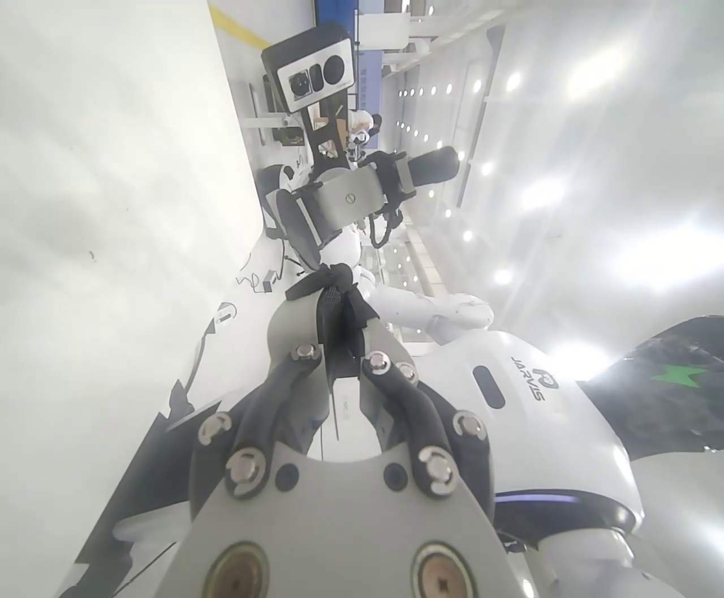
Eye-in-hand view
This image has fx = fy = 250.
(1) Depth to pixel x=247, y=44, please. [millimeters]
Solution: 2128 millimeters
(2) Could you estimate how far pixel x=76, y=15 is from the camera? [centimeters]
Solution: 25.9 centimeters
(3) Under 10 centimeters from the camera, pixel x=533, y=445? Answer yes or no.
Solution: no
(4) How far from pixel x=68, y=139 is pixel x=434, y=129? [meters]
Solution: 7.701 meters
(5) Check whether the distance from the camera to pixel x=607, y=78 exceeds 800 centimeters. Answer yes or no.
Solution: no
